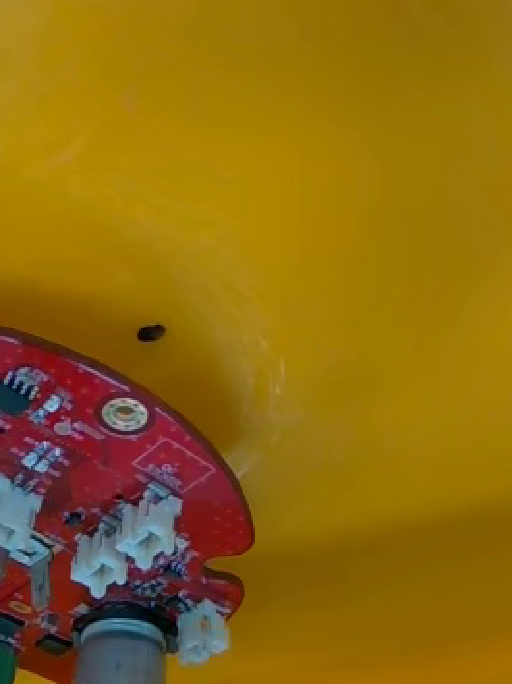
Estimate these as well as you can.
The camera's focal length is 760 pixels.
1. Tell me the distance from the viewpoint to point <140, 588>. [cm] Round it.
12 cm
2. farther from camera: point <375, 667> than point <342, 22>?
yes
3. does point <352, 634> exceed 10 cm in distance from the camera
yes
